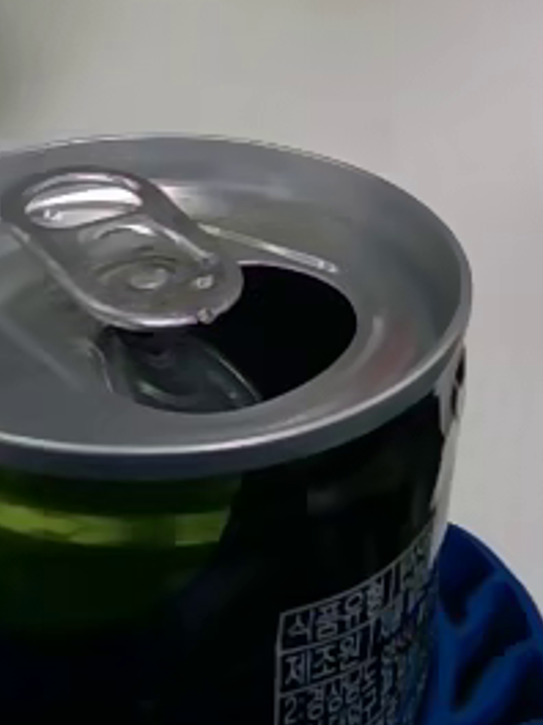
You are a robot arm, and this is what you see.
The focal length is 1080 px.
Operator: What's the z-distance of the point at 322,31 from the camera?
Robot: 489 mm
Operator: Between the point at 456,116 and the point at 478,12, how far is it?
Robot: 61 mm
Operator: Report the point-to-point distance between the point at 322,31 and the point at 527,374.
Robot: 179 mm
